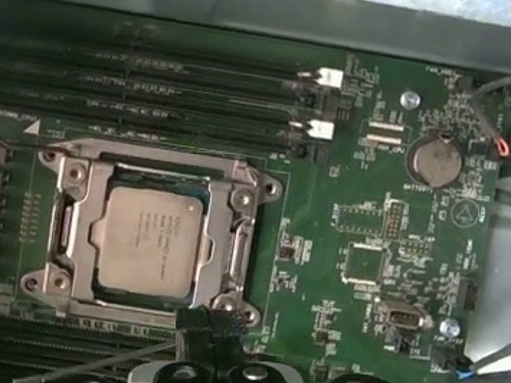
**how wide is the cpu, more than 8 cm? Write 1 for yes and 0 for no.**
0

